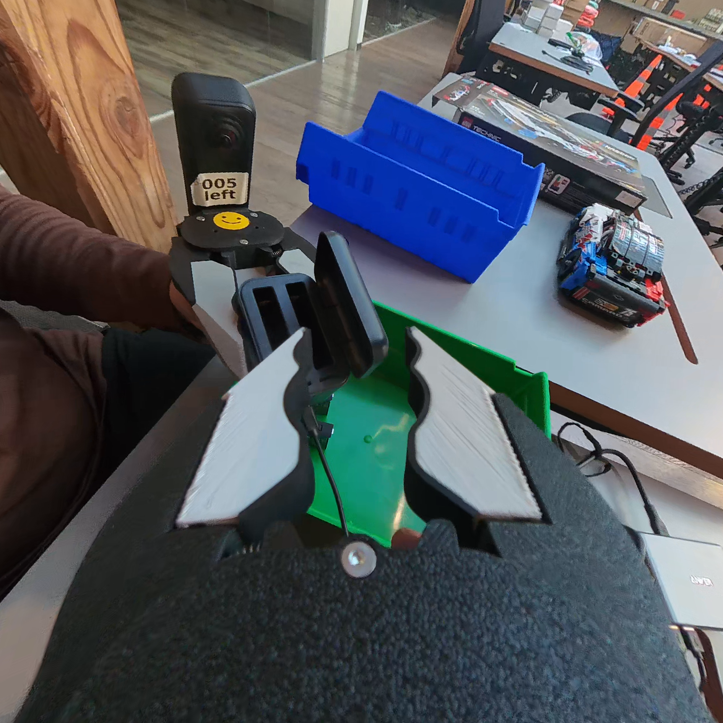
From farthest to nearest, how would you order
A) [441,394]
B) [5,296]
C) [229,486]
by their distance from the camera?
[5,296]
[441,394]
[229,486]

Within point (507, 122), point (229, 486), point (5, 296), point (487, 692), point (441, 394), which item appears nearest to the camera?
point (487, 692)

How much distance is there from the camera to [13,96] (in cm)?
40.9

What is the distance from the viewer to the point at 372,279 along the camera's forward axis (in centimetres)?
39.0

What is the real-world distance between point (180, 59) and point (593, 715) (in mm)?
3945

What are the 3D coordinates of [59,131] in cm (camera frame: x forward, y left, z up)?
(43.7, 42.8, 32.6)

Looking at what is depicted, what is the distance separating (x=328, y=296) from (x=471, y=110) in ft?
2.20

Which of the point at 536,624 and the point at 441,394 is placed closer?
the point at 536,624

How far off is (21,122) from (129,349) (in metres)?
0.35

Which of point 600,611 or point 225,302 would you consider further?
point 225,302

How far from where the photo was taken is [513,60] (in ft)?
6.15

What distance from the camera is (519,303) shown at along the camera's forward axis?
1.407 ft

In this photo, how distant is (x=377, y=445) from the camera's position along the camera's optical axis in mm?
346

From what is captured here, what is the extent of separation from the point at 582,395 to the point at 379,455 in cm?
24.5

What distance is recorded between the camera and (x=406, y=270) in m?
0.41

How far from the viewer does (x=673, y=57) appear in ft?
12.41

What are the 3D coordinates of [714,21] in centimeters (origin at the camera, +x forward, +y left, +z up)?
(434.7, -497.6, 478.0)

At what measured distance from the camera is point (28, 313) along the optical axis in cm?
49.4

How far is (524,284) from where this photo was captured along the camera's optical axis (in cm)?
45.6

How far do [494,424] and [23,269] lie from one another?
45.1 centimetres

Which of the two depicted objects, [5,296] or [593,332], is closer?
[5,296]

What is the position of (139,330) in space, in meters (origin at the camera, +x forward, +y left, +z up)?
(0.707, 0.508, 0.072)

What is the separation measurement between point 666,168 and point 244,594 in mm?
4855
